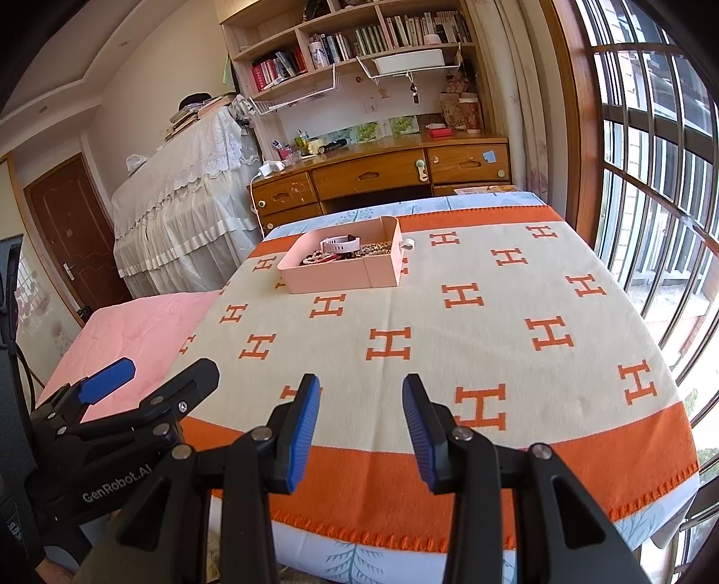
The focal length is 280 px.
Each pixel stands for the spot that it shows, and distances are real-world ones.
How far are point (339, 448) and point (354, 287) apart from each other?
0.729ft

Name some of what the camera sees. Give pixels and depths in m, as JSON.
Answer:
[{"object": "watch", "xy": [340, 245], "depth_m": 0.404}]

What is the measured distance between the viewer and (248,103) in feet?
3.357

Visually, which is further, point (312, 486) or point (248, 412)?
point (248, 412)

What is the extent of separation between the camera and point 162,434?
2.77 inches

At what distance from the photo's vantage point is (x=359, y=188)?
1.081m

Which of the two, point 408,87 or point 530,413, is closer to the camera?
point 530,413

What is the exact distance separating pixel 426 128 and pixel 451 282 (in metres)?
1.354

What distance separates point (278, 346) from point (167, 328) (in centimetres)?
64.6

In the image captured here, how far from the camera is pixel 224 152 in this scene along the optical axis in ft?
3.681

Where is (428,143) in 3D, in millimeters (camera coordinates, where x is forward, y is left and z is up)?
(892, -262, 639)

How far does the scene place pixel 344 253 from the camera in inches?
16.19

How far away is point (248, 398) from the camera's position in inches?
10.90

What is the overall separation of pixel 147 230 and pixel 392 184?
1.558 m

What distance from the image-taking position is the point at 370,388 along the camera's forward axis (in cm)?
25.1

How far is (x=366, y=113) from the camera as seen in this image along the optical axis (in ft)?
4.171

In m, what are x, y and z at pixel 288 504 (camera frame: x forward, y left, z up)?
(0.178, 0.059, -0.159)

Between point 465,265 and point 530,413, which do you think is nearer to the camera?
point 530,413
